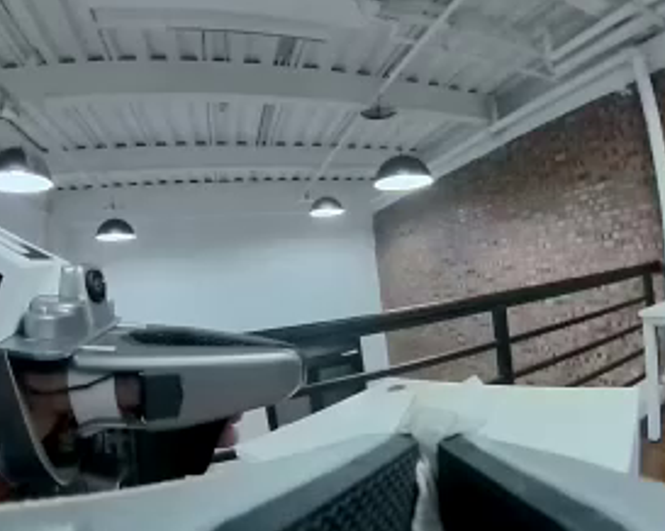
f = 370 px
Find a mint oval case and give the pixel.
No mint oval case in view
